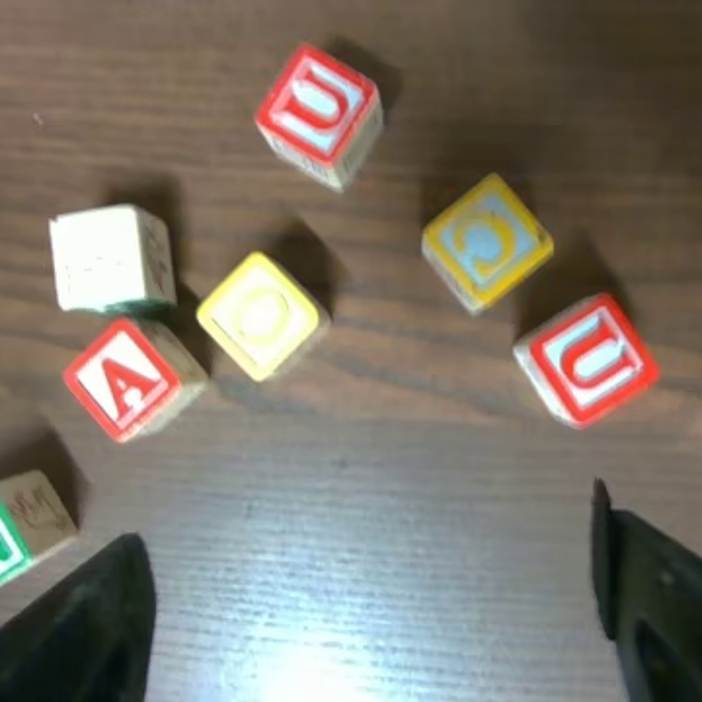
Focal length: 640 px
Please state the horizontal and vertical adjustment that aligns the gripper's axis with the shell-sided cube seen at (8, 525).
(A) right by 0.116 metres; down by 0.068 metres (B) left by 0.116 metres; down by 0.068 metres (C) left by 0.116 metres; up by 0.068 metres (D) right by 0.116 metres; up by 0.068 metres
(B)
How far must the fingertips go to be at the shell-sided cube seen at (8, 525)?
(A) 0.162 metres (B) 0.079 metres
(A)
